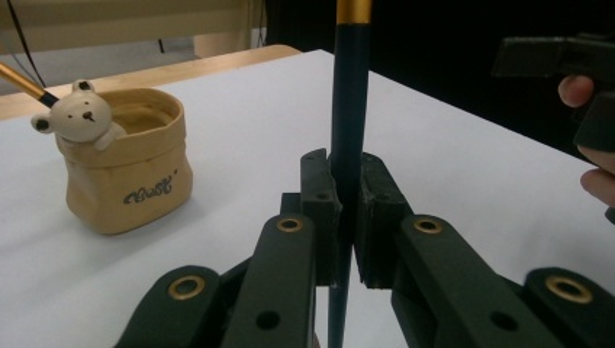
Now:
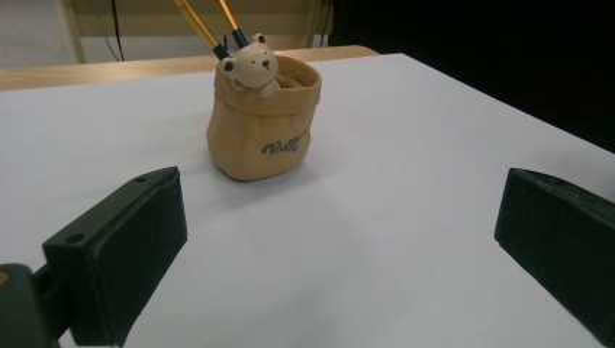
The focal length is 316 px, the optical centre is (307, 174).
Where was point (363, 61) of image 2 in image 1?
[278, 64]
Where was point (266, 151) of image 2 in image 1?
[129, 201]
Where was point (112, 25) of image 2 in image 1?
[18, 40]
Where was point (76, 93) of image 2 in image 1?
out of view
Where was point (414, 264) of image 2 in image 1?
hidden
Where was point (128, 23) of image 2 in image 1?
[38, 37]
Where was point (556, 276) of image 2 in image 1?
on the gripper
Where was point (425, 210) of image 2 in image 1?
hidden
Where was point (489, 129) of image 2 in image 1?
[402, 125]
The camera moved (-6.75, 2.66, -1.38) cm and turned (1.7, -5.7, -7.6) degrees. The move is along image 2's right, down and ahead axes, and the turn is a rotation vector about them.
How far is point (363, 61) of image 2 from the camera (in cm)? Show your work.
Match in image 1: (278, 64)
Lens distortion: small
With the camera's turn undone = (278, 64) rotated by (-1.7, 5.7, 7.6) degrees = (324, 74)
Shift in x = 324 - 363 = -39 px
Pixels from centre = 324 - 307 = 17 px
Depth = (focal length * move right - pixels from centre * move ahead) / shift = (316 * (-6.75) - 17 * (-1.38)) / (-39) = (-2133 - (-23.46)) / (-39) = -2109.54 / (-39) = 54.1 cm
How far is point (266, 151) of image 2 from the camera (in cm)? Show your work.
Match in image 1: (129, 201)
Lens distortion: small
With the camera's turn undone = (129, 201) rotated by (-1.7, 5.7, 7.6) degrees = (166, 188)
Shift in x = 166 - 266 = -100 px
Pixels from centre = 166 - 307 = -141 px
Depth = (focal length * move right - pixels from centre * move ahead) / shift = (316 * (-6.75) - (-141) * (-1.38)) / (-100) = (-2133 - 194.58) / (-100) = -2327.58 / (-100) = 23.3 cm
